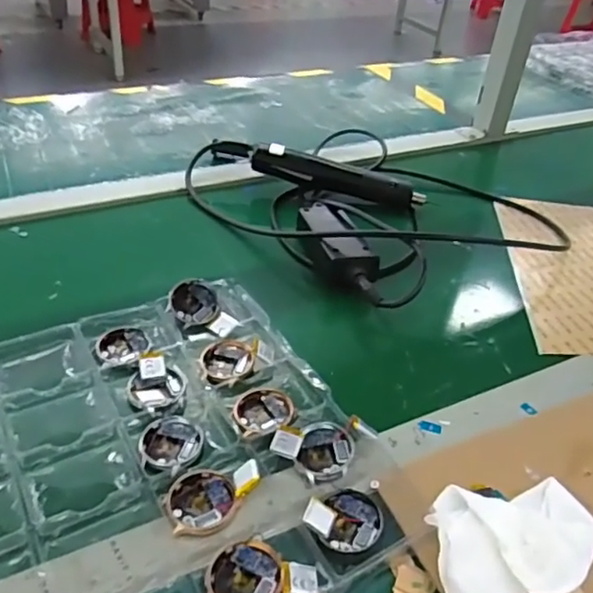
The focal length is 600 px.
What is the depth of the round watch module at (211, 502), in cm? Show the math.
Edge pixels: (170, 486), (256, 486)
True size parallel to the image plane: about 5.5 cm
Size in pixels = 256 - 170 = 86 px
Distance from the camera = focal length * true size / size in pixels = 600 * 5.5 / 86 = 38.4 cm
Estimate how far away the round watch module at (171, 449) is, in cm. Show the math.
Edge pixels: (137, 446), (203, 446)
True size parallel to the image plane: about 4.7 cm
Size in pixels = 203 - 137 = 66 px
Distance from the camera = focal length * true size / size in pixels = 600 * 4.7 / 66 = 42.7 cm
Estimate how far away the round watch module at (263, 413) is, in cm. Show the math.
Edge pixels: (232, 413), (295, 413)
True size parallel to the image plane: about 4.7 cm
Size in pixels = 295 - 232 = 63 px
Distance from the camera = focal length * true size / size in pixels = 600 * 4.7 / 63 = 44.8 cm
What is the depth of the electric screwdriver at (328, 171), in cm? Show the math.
Edge pixels: (251, 154), (424, 203)
True size parallel to the image plane: about 21.2 cm
Size in pixels = sqrt((424 - 251)^2 + (203 - 154)^2) = 180 px
Distance from the camera = focal length * true size / size in pixels = 600 * 21.2 / 180 = 70.7 cm
